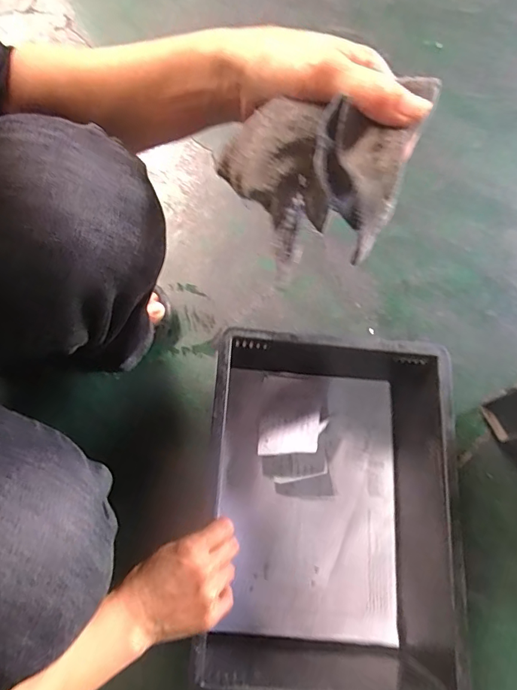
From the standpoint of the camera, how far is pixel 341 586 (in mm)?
502

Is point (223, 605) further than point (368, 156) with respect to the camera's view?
Yes

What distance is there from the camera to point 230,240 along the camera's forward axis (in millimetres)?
667

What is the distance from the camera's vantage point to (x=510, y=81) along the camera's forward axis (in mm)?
812

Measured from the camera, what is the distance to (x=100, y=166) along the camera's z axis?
0.717 ft

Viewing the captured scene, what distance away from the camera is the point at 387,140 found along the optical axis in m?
0.227

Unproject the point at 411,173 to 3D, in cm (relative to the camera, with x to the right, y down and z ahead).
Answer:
(24.4, -27.4, 72.7)

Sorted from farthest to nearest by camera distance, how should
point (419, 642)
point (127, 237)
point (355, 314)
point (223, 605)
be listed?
1. point (355, 314)
2. point (419, 642)
3. point (223, 605)
4. point (127, 237)

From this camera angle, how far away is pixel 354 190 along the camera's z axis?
228 millimetres

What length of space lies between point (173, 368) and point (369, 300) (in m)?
0.292

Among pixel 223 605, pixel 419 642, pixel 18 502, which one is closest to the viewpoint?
pixel 18 502

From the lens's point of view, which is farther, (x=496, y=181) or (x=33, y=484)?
(x=496, y=181)

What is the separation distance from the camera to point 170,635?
351 millimetres

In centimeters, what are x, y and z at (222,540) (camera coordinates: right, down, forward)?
(-3.3, 17.4, 38.7)

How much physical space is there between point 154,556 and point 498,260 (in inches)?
24.39

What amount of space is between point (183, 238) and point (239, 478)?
36.6 cm

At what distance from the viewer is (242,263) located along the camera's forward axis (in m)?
0.652

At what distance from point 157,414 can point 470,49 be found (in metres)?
0.840

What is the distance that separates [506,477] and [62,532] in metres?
0.552

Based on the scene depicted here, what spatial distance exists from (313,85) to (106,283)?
14.6 centimetres

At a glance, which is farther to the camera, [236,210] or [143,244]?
[236,210]

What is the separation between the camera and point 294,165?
241mm

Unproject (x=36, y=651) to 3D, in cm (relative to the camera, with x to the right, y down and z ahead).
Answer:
(-10.1, 13.9, 19.1)
